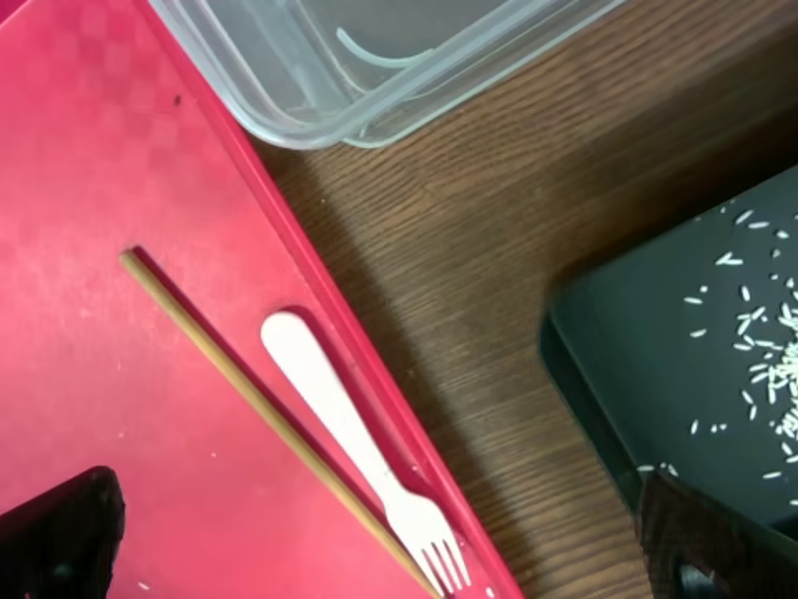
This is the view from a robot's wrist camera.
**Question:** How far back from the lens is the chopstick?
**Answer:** 25.0 cm

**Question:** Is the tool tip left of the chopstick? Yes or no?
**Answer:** no

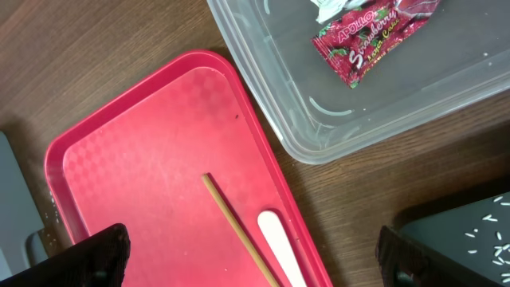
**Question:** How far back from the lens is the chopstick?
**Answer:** 28.1 cm

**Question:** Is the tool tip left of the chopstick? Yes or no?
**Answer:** no

